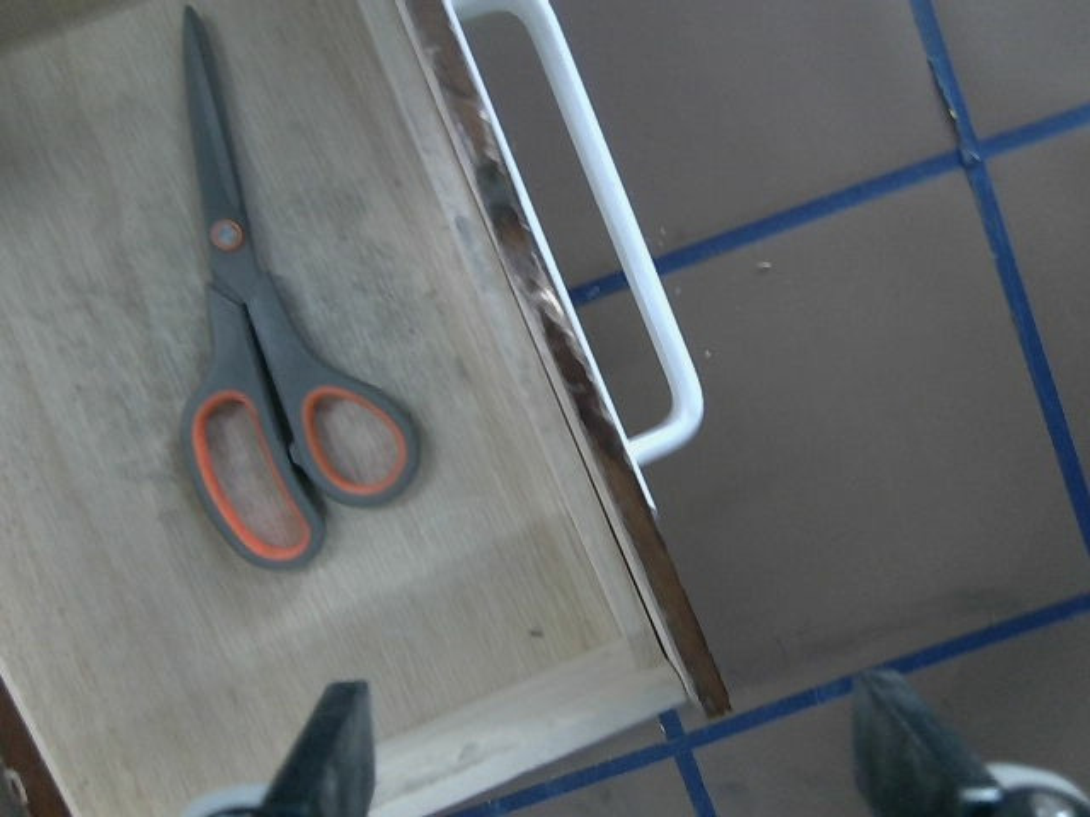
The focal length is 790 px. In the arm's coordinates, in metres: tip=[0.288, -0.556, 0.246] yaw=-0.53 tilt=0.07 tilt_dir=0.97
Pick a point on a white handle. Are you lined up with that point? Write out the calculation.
White handle: at (678, 426)
Where the gripper would land: (583, 556)
Gap right in the picture ≈ 0.031 m
Gap up in the picture ≈ 0.048 m
Picture right, in the arm's axes = (cos(yaw), sin(yaw)) = (cos(-0.53), sin(-0.53)) = (0.863, -0.506)
Picture up, in the arm's axes = (-sin(yaw), cos(yaw)) = (0.506, 0.863)
Move = gap right × picture right + gap up × picture up = 0.031 × (0.863, -0.506) + 0.048 × (0.506, 0.863) = (0.051, 0.026) m
Goal = tip + move = (0.288, -0.556) + (0.051, 0.026) = (0.339, -0.530) m
Length of the move = √(0.051² + 0.026²) = 0.057 m
Lined up (within 0.02 m)? 0.057 ≥ 0.02, so no
